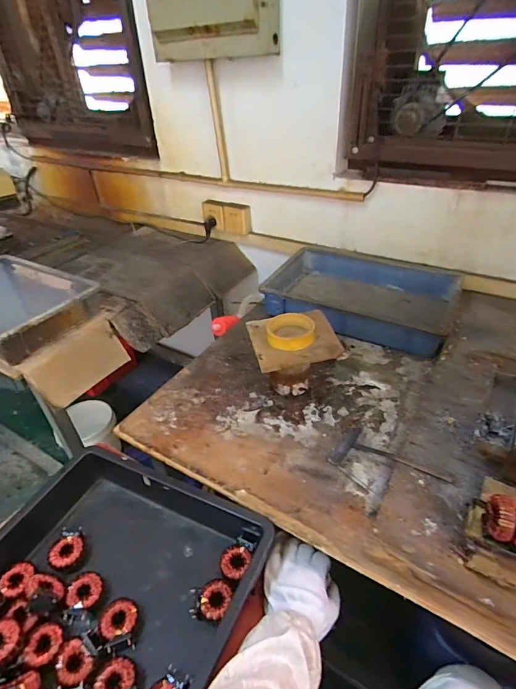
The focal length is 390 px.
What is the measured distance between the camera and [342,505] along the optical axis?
56.3cm

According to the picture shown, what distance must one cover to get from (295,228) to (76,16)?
1.03 metres

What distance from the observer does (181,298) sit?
113.9 centimetres

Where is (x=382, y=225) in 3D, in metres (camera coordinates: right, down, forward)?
(0.350, -0.333, 1.093)

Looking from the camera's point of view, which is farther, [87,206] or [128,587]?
[87,206]

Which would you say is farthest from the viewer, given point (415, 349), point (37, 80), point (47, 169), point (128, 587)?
point (47, 169)

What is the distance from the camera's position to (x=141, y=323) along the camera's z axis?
41.05 inches

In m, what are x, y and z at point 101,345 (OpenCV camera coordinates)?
(-0.391, 0.002, 0.967)

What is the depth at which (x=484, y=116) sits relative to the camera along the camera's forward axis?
1.00 m

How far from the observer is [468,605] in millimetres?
436

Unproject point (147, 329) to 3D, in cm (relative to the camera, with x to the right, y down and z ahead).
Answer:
(-29.8, -3.9, 105.0)

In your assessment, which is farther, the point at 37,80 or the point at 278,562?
the point at 37,80

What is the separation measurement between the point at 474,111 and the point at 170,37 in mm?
826

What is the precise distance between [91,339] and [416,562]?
2.699ft

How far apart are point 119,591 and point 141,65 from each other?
54.18 inches

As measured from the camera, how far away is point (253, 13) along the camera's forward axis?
0.92 metres

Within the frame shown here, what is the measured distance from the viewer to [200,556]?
577mm

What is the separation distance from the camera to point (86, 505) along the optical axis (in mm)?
654

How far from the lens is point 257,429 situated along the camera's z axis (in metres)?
0.69

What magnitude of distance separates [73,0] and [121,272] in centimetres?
92.3

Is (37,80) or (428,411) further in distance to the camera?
(37,80)

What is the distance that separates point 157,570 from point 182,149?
1.21 meters

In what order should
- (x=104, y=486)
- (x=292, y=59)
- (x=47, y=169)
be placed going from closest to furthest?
(x=104, y=486) < (x=292, y=59) < (x=47, y=169)
